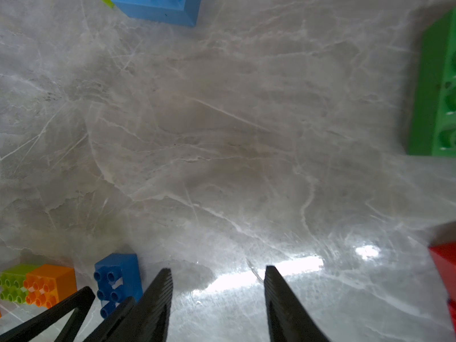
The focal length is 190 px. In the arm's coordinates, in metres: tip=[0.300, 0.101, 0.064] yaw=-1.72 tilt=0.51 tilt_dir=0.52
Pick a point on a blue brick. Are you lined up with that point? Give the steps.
Blue brick: pixel (177, 12)
Where the gripper would land: (238, 235)
Offset right in the image: about -0.039 m
Offset up in the image: about 0.148 m
Image right, in the arm's axes = (cos(yaw), sin(yaw)) = (cos(-1.72), sin(-1.72)) = (-0.149, -0.989)
Image up, in the arm's axes = (-sin(yaw), cos(yaw)) = (0.989, -0.149)
Move = offset right * image right + offset up * image up = -0.039 * (-0.149, -0.989) + 0.148 * (0.989, -0.149) = (0.152, 0.017) m
Target = tip + move = (0.300, 0.101) + (0.152, 0.017) = (0.452, 0.118) m
Length of the move = sqrt(0.152^2 + 0.017^2) = 0.153 m
Lined up (within 0.02 m)? 0.153 >= 0.02, so no
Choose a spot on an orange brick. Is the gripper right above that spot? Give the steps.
Orange brick: pixel (50, 283)
Where the gripper would land: (238, 235)
Offset right in the image: about -0.186 m
Offset up in the image: about -0.063 m
Image right, in the arm's axes = (cos(yaw), sin(yaw)) = (cos(-1.72), sin(-1.72)) = (-0.149, -0.989)
Image up, in the arm's axes = (-sin(yaw), cos(yaw)) = (0.989, -0.149)
Move = offset right * image right + offset up * image up = -0.186 * (-0.149, -0.989) + (-0.063) * (0.989, -0.149) = (-0.035, 0.193) m
Target = tip + move = (0.300, 0.101) + (-0.035, 0.193) = (0.265, 0.294) m
Length of the move = sqrt((-0.035)^2 + 0.193^2) = 0.196 m
Lined up (within 0.02 m)? 0.196 >= 0.02, so no
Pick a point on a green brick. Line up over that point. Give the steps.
Green brick: pixel (12, 278)
Where the gripper would land: (238, 235)
Offset right in the image: about -0.250 m
Offset up in the image: about -0.072 m
Image right, in the arm's axes = (cos(yaw), sin(yaw)) = (cos(-1.72), sin(-1.72)) = (-0.149, -0.989)
Image up, in the arm's axes = (-sin(yaw), cos(yaw)) = (0.989, -0.149)
Move = offset right * image right + offset up * image up = -0.250 * (-0.149, -0.989) + (-0.072) * (0.989, -0.149) = (-0.034, 0.258) m
Target = tip + move = (0.300, 0.101) + (-0.034, 0.258) = (0.266, 0.359) m
Length of the move = sqrt((-0.034)^2 + 0.258^2) = 0.260 m
Lined up before the move (within 0.02 m)? 0.260 >= 0.02, so no
